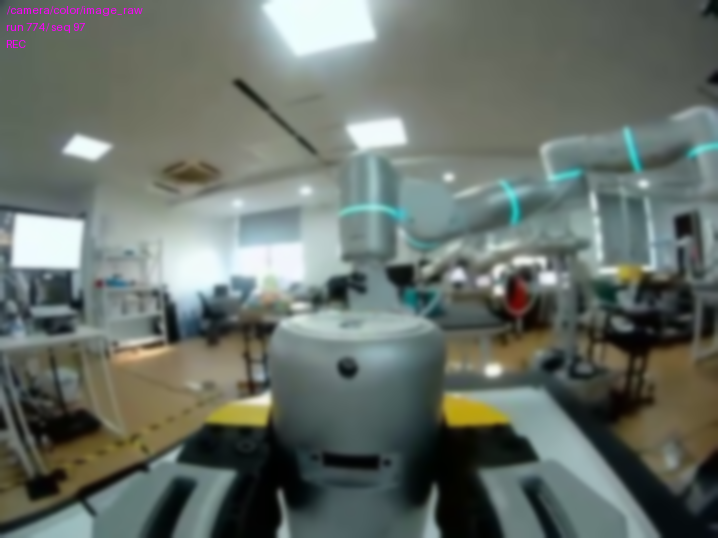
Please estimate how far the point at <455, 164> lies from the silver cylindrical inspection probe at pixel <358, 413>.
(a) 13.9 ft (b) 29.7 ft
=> a
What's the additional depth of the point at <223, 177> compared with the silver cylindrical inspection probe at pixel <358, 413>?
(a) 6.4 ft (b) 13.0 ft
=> b
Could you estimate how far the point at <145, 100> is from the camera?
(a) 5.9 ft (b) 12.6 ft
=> a
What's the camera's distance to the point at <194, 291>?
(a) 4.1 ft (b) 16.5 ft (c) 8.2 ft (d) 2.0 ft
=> b
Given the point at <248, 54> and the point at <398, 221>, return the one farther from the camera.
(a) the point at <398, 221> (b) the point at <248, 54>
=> b
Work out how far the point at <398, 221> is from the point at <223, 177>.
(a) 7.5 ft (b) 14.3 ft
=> b
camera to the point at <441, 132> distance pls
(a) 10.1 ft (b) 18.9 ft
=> a
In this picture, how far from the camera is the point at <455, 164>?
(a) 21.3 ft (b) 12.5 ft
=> b
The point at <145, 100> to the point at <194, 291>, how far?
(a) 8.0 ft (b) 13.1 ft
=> b
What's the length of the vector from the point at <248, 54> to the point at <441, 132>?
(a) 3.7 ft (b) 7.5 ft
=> b
